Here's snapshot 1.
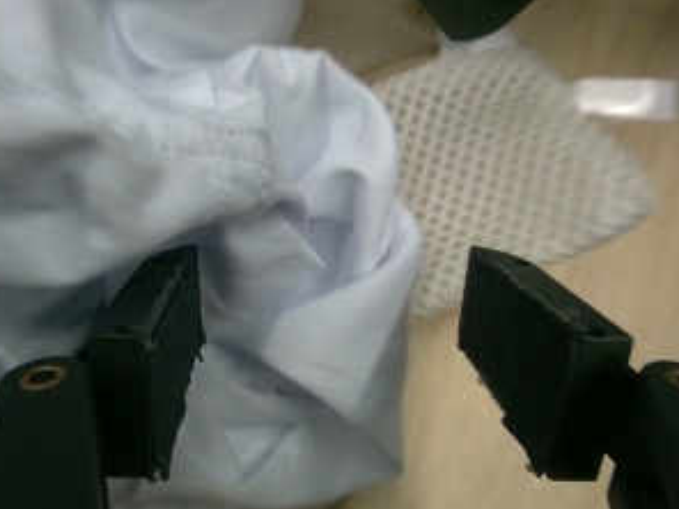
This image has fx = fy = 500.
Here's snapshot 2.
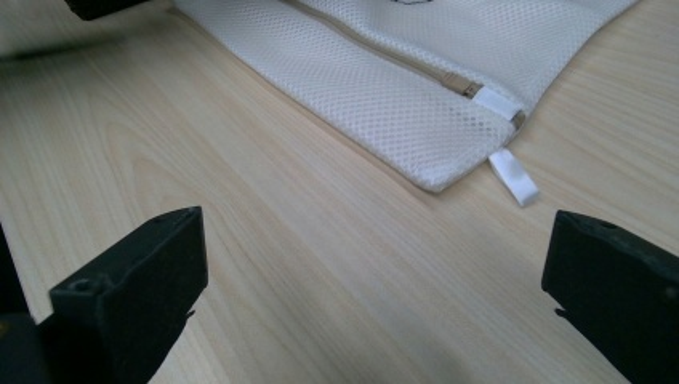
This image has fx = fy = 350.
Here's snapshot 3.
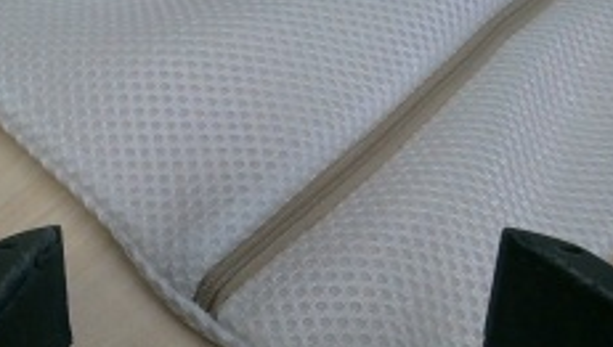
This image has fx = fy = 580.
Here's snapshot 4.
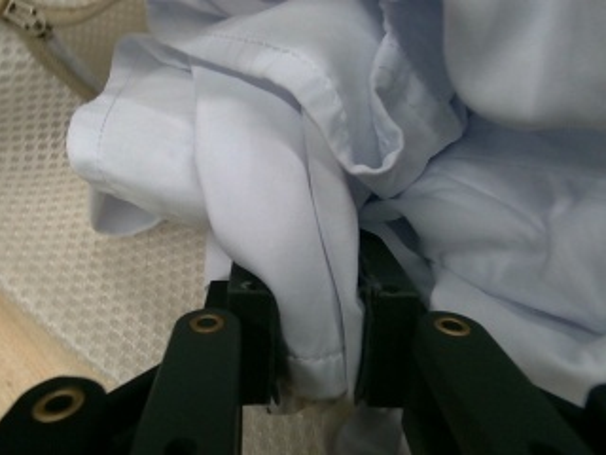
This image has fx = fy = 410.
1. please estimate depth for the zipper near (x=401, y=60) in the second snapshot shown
About 23.7 cm.
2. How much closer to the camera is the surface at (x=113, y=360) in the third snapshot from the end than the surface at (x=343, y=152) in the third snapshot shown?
12.6 cm.
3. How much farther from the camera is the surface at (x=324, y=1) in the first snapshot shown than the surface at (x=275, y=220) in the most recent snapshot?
10.5 cm.
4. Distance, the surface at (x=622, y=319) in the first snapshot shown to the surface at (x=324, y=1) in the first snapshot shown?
About 14.7 cm.
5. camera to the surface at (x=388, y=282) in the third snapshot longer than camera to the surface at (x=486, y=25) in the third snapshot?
No.
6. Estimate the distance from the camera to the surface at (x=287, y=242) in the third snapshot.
About 16.0 cm.
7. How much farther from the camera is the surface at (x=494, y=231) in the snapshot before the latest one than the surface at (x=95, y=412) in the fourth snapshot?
12.3 cm.
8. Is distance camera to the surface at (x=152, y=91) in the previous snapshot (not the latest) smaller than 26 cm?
Yes.
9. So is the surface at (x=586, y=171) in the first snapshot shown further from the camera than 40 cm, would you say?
No.
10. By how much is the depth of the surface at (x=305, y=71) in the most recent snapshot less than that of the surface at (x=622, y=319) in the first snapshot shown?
7.3 cm.
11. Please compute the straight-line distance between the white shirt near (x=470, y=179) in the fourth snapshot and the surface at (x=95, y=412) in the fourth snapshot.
About 8.8 cm.
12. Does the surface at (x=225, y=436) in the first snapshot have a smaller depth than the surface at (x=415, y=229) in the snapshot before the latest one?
Yes.
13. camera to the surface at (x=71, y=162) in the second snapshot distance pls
About 19.9 cm.
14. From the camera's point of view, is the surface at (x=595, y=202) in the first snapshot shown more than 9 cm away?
Yes.
